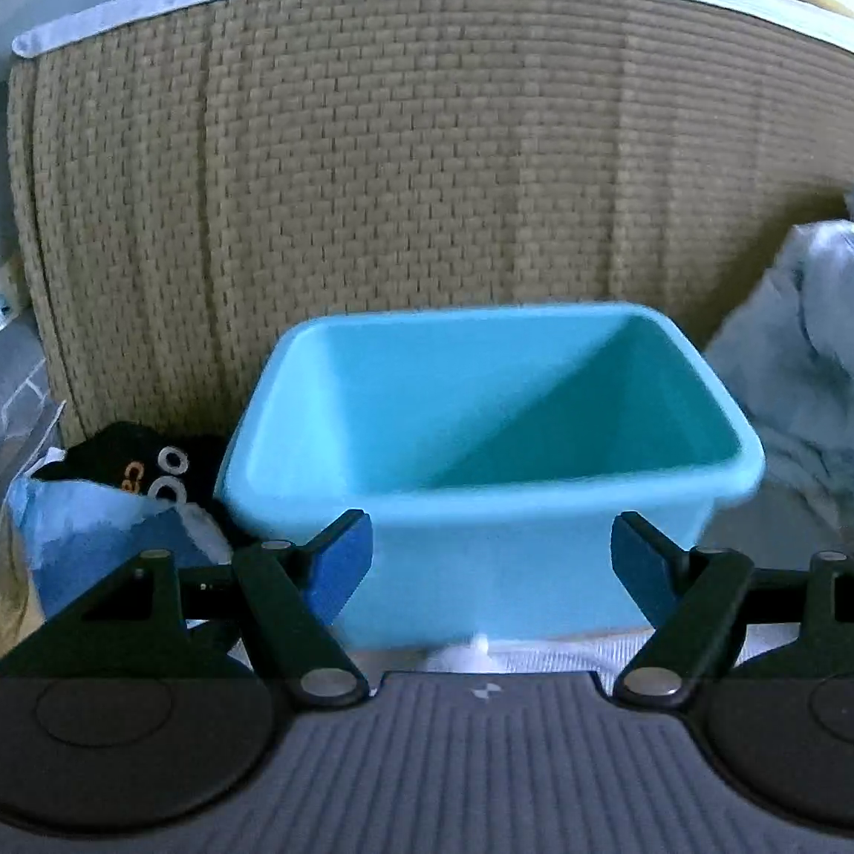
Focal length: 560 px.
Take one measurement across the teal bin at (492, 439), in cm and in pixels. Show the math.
Real size ≈ 21.2 cm
Opposite edges: (482, 309), (498, 638)
Apparent size = √((498 − 482)² + (638 − 309)²) = 329 px
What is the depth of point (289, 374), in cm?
31.6
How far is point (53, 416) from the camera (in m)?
0.305
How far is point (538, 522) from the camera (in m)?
0.230
